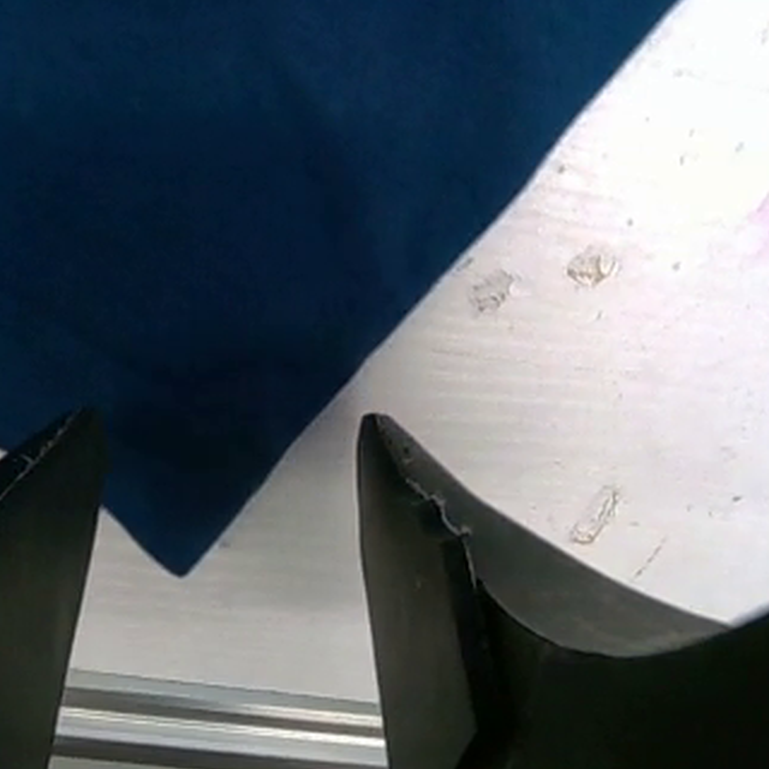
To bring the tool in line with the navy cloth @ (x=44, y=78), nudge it left.
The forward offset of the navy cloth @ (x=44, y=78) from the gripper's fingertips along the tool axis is 29 mm.
